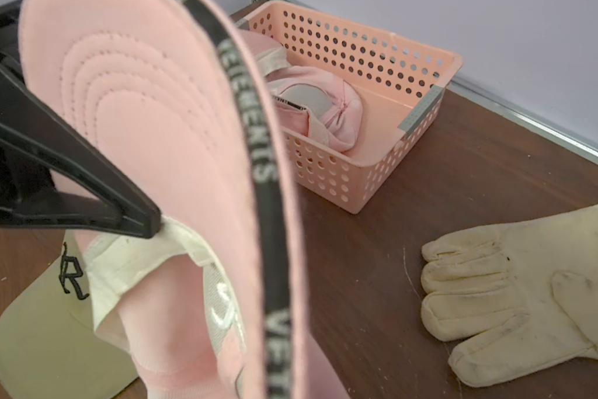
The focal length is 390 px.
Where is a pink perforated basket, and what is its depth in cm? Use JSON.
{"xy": [395, 71], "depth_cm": 51.0}
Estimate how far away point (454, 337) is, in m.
0.342
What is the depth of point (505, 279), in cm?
36.5
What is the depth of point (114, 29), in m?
0.096
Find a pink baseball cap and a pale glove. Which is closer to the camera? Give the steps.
Pink baseball cap: pixel (134, 54), depth ~ 9.7 cm
Pale glove: pixel (581, 283), depth ~ 35.2 cm
Comparison: 9.7 < 35.2
Answer: pink baseball cap
